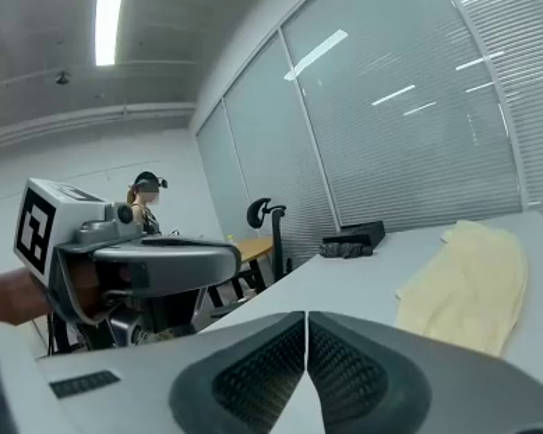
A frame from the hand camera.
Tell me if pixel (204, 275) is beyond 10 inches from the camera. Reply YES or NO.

NO.

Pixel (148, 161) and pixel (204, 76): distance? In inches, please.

Straight line: 52.4 inches.

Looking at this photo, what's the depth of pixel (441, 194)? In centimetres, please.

Roughly 80.1 centimetres from the viewpoint.

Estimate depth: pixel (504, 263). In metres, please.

Estimated at 0.326 metres.

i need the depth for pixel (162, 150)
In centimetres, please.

280.7 centimetres.

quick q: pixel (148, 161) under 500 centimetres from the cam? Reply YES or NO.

YES.

